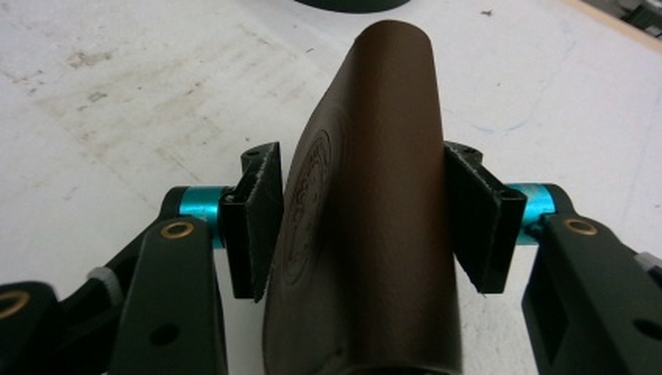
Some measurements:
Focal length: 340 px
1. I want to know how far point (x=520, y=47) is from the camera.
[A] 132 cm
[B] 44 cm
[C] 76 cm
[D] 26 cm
[D] 26 cm
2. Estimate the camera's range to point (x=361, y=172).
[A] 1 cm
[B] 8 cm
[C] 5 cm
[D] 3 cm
[B] 8 cm
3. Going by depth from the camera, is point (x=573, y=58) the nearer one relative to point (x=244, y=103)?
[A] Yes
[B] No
[B] No
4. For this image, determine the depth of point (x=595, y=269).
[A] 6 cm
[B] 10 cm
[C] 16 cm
[A] 6 cm
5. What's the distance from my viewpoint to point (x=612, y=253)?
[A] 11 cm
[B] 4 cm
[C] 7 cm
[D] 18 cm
[C] 7 cm
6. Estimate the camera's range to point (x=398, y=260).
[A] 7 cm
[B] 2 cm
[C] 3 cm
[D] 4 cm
[A] 7 cm
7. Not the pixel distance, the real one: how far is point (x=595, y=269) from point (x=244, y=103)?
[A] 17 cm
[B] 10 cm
[A] 17 cm
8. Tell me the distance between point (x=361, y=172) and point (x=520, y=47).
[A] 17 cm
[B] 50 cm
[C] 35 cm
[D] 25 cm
[D] 25 cm
